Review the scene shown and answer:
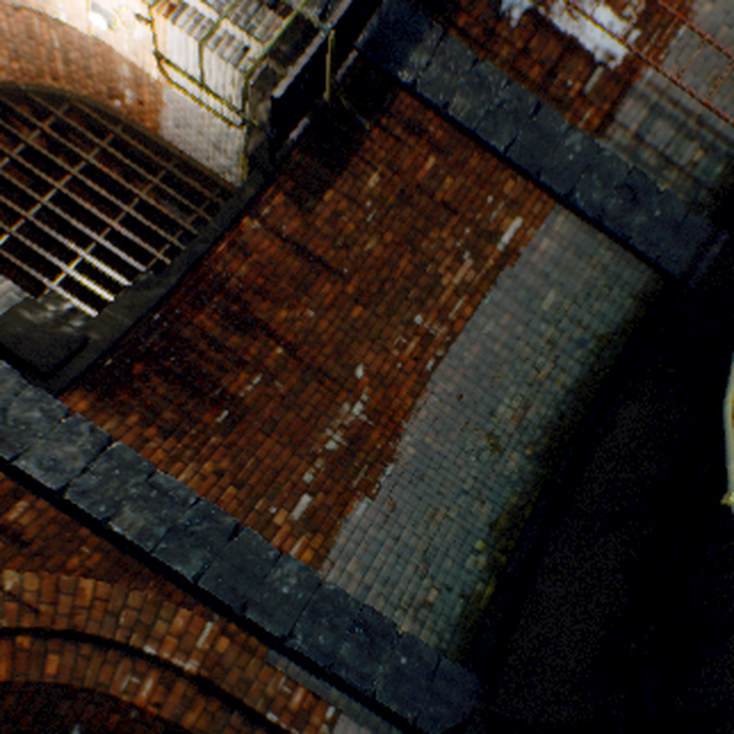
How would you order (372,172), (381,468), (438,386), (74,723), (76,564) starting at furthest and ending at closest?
(372,172), (438,386), (381,468), (76,564), (74,723)

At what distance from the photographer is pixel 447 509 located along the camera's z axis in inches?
262

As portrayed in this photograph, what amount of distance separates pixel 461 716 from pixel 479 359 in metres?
3.55

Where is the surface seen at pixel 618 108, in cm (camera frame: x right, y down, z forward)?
(267, -265, 811)

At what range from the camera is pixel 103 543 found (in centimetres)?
527

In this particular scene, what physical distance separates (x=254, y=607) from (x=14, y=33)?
8348 mm

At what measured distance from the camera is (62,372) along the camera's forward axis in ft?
19.8

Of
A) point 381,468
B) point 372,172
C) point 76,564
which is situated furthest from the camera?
point 372,172

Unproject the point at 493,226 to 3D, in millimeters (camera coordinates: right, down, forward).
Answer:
(1342, -1406, 7933)

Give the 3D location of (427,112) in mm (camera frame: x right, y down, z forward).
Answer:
(648, -2579, 8104)

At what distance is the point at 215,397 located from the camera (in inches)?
257

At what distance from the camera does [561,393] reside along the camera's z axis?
7536 mm

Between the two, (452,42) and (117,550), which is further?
(452,42)

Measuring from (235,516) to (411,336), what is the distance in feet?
8.64

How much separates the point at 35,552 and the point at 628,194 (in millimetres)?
6536

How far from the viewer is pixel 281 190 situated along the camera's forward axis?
25.3 feet

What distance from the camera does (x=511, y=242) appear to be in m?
7.92

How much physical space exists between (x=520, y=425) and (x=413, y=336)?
4.60ft

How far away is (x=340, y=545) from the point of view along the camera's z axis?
6088 millimetres

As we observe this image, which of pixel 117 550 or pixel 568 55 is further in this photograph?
pixel 568 55

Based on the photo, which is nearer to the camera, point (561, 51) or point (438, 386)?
point (438, 386)

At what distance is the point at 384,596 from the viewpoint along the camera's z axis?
234 inches

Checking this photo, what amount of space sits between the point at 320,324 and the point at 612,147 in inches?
146
